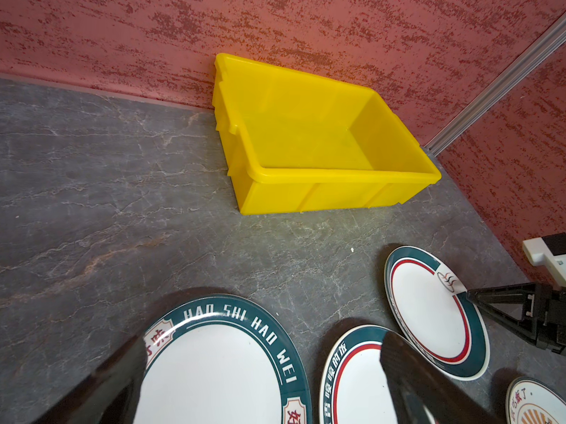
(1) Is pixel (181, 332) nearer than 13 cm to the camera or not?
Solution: No
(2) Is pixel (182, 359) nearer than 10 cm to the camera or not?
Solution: No
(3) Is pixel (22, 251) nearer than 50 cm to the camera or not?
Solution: Yes
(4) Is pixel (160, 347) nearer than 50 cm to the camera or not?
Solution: Yes
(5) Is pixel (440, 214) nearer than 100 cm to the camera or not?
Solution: Yes
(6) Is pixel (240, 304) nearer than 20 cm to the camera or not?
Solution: No
